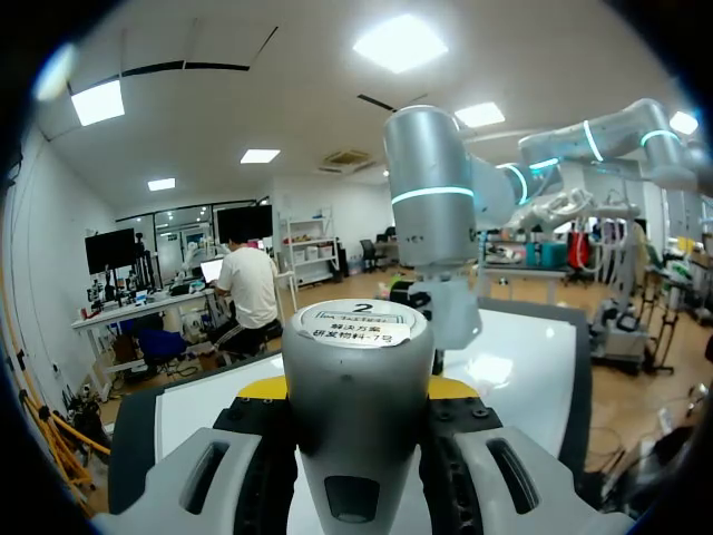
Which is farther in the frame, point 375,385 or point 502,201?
point 502,201

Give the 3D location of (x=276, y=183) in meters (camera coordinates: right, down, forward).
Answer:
(-1.926, -2.089, 4.776)

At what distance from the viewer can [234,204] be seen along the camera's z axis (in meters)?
5.104

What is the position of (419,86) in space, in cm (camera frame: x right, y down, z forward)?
(61.9, -206.6, 189.6)

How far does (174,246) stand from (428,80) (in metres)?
5.862

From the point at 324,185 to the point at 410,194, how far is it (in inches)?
221.81

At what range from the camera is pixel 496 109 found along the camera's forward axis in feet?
7.066

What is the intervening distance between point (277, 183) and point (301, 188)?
573 mm

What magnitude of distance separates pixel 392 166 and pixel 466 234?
0.110 m

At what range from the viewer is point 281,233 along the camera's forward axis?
16.264 feet

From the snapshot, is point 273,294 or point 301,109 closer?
point 273,294

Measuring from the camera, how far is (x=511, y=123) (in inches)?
96.92

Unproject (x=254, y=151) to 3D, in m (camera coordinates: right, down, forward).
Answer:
(-1.729, -2.006, 3.112)

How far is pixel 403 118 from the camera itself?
8.61 inches

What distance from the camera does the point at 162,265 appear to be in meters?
4.078

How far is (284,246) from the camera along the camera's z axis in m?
4.925

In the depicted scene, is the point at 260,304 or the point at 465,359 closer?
the point at 465,359

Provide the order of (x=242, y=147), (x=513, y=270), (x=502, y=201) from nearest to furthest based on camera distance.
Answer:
(x=502, y=201) → (x=513, y=270) → (x=242, y=147)

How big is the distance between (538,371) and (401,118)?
47.9 centimetres

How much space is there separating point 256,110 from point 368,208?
421.6cm

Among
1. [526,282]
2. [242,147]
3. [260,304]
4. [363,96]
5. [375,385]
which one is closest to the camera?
[375,385]

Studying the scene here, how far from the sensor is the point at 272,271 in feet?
5.960

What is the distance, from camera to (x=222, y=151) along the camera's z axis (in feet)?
9.322
